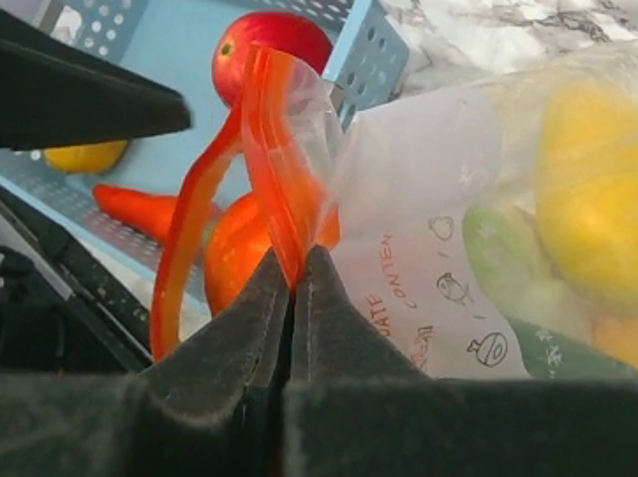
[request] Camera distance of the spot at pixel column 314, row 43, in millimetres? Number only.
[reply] 422
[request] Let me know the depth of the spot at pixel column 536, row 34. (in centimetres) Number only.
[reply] 40.3
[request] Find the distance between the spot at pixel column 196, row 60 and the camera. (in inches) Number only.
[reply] 21.3
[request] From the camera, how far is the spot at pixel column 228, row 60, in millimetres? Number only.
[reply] 425
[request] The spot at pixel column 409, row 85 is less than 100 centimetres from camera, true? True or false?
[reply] true
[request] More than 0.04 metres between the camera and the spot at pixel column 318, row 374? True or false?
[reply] true
